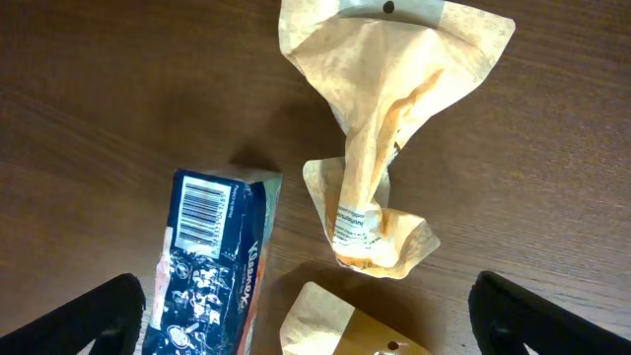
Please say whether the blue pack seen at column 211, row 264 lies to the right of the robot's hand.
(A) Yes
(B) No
B
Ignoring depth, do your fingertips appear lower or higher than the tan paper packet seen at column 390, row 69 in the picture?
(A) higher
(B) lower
B
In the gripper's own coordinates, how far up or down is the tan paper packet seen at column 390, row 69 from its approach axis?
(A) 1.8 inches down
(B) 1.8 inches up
B
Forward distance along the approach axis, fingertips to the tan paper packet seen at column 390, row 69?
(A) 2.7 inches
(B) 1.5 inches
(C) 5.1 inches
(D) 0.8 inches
C
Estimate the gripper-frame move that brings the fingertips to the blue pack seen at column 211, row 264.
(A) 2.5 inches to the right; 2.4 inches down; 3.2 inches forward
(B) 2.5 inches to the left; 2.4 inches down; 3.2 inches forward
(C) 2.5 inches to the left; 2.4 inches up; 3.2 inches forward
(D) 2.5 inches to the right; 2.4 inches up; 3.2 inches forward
B
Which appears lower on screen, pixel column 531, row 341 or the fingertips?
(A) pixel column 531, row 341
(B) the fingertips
A
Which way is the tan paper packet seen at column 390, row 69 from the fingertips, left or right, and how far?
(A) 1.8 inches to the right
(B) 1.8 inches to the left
A
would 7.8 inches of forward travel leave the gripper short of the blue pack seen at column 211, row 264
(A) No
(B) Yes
A
